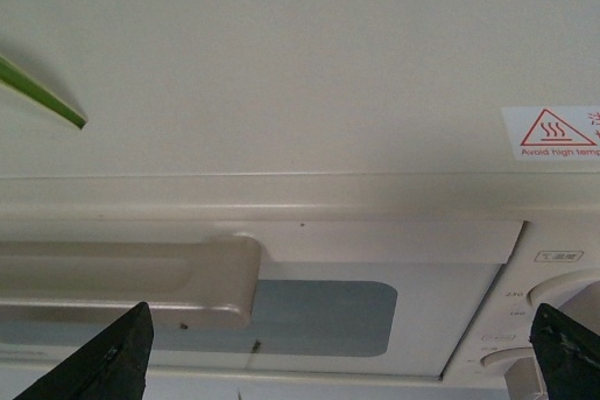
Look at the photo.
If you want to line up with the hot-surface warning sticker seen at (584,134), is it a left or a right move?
right
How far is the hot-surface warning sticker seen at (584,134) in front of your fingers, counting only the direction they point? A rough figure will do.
approx. 5 cm
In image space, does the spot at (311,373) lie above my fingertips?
no
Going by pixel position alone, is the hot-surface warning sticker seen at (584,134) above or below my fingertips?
above
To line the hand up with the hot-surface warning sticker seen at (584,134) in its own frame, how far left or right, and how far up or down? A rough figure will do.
right 8 cm / up 2 cm
